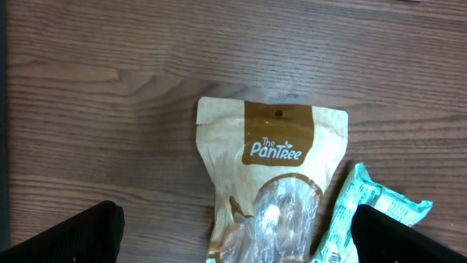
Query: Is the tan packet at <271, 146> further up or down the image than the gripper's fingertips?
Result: Up
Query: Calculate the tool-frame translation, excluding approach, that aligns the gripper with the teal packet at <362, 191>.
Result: Right: 12.7 centimetres / down: 8.2 centimetres
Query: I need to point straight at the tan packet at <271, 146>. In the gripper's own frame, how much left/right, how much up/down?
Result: Right: 3.5 centimetres / down: 3.6 centimetres
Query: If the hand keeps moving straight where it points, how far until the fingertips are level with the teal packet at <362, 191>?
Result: 11.2 centimetres
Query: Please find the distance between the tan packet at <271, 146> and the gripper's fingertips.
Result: 12.9 centimetres
